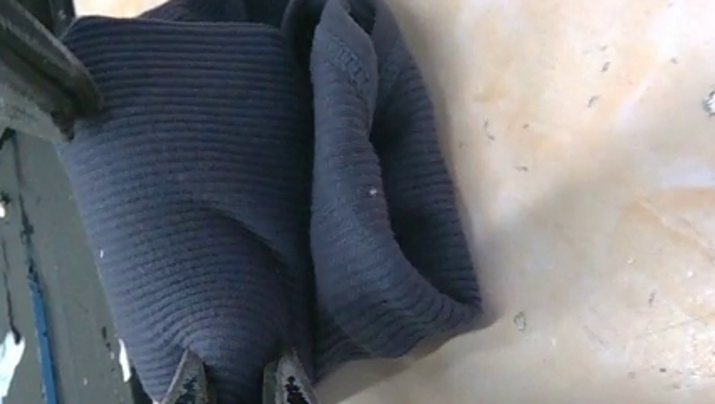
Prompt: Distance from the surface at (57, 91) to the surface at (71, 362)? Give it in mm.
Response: I get 172 mm.

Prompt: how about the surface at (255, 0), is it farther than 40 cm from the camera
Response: no

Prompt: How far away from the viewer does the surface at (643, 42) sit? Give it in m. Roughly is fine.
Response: Somewhere near 0.12 m.

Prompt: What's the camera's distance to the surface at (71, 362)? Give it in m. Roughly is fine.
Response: About 0.26 m.

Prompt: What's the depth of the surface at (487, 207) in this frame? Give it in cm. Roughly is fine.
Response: 14 cm.

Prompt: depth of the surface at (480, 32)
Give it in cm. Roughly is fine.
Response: About 14 cm from the camera.

